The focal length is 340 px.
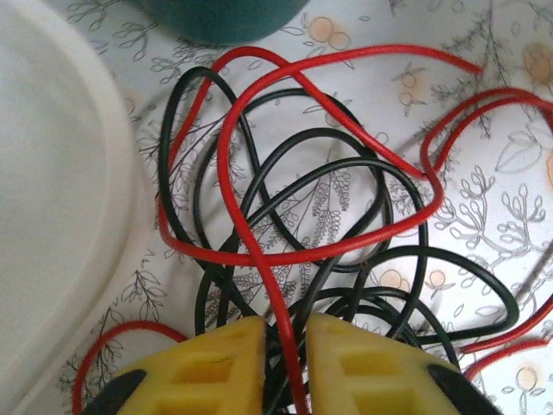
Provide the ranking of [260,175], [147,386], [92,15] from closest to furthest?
[147,386] < [260,175] < [92,15]

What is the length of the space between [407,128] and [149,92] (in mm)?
113

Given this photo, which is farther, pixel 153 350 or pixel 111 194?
pixel 153 350

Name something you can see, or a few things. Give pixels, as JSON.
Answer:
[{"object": "red strand", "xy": [225, 147]}]

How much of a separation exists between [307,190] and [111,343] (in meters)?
0.097

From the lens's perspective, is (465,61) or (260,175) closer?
(260,175)

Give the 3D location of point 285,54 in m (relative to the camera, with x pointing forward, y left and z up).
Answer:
(0.149, -0.003, 0.069)

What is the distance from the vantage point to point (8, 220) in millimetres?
127

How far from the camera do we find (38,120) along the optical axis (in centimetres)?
13.1

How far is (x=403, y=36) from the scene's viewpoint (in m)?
0.156

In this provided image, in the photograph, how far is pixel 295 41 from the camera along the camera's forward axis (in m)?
0.150

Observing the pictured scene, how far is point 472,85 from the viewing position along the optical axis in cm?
15.5

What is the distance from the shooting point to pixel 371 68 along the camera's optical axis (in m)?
0.152

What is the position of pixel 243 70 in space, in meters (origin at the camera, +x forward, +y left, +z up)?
(0.146, 0.016, 0.060)

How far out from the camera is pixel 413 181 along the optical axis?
146 millimetres

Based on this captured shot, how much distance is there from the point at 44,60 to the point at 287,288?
106 millimetres

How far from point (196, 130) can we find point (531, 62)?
0.161m

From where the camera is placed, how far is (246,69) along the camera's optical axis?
0.480 feet
